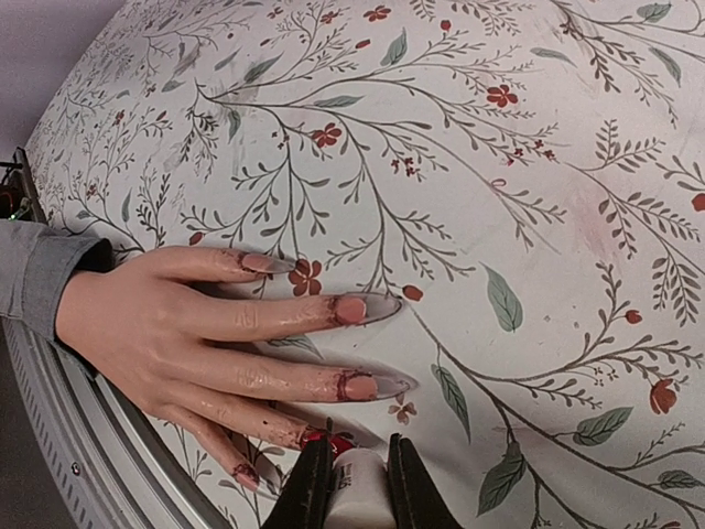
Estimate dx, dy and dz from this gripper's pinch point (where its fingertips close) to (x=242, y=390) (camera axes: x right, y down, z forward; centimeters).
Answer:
(-4.5, -0.2, 4.5)

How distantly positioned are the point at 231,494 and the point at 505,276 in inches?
6.11

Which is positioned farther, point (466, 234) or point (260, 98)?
point (260, 98)

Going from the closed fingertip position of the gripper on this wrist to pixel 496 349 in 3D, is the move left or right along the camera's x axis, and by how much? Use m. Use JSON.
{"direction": "right", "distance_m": 0.050}

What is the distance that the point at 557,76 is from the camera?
145 mm

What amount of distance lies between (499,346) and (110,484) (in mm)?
242

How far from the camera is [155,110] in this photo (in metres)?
0.262

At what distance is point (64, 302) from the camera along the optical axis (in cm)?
17.6

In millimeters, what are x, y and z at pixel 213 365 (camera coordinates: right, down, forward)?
(-57, 42, 141)

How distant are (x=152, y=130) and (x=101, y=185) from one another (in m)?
0.068

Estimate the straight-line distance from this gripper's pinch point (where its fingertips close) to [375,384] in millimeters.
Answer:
38

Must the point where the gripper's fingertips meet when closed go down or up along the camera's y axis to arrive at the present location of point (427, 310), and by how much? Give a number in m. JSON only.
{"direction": "up", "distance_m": 0.034}

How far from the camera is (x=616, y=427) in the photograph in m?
0.102

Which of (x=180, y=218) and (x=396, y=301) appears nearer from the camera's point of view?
(x=396, y=301)

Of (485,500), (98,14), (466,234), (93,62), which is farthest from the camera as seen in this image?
(98,14)

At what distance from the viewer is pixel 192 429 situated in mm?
149

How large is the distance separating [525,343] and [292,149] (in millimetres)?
145

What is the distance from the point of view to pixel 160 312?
15.1 cm

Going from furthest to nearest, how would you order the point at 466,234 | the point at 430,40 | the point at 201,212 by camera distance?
the point at 201,212
the point at 430,40
the point at 466,234

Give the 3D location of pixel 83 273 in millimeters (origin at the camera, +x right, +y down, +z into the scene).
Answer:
(-164, 7, 187)

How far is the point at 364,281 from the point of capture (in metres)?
0.154

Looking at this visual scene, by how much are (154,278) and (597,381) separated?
195 millimetres

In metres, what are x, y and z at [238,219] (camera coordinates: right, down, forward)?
(-0.060, -0.022, 0.189)

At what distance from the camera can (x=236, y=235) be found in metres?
0.187

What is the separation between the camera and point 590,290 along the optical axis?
0.119m

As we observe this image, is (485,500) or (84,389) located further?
(84,389)
